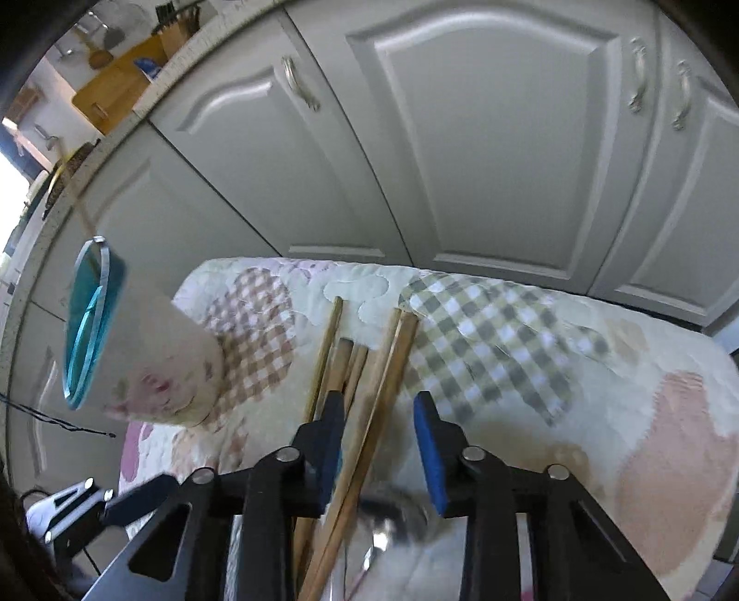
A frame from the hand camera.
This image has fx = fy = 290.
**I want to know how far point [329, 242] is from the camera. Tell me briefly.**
Roughly 29.6 inches.

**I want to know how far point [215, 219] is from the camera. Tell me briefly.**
Roughly 25.6 inches.

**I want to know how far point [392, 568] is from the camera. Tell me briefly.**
Roughly 4.6 inches.

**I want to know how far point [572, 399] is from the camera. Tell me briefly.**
Roughly 4.7 inches.

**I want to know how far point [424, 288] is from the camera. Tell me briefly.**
Roughly 6.9 inches.

